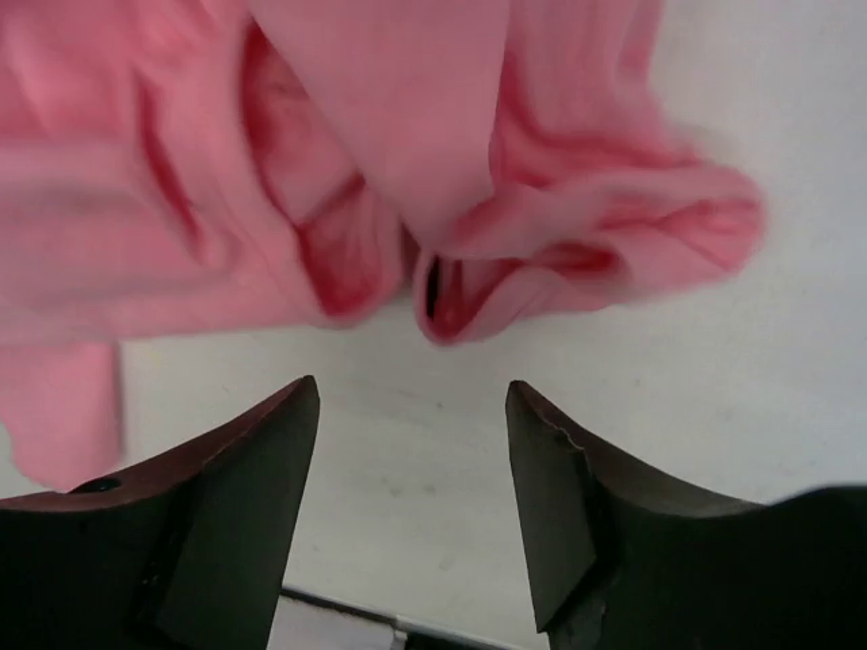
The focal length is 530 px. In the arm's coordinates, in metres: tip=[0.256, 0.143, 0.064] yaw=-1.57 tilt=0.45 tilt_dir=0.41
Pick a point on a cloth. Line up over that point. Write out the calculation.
Cloth: pixel (221, 163)
Where the gripper would land: (441, 319)
Offset right in the picture ≈ -0.057 m
Offset up in the picture ≈ 0.058 m
Picture right, in the arm's axes = (cos(yaw), sin(yaw)) = (cos(-1.57), sin(-1.57)) = (0.001, -1.000)
Picture up, in the arm's axes = (-sin(yaw), cos(yaw)) = (1.000, 0.001)
Move = offset right × picture right + offset up × picture up = -0.057 × (0.001, -1.000) + 0.058 × (1.000, 0.001) = (0.058, 0.057) m
Goal = tip + move = (0.256, 0.143) + (0.058, 0.057) = (0.314, 0.200) m
Length of the move = √(0.058² + 0.057²) = 0.081 m
Lined up before moving (within 0.02 m)? 0.081 ≥ 0.02, so no
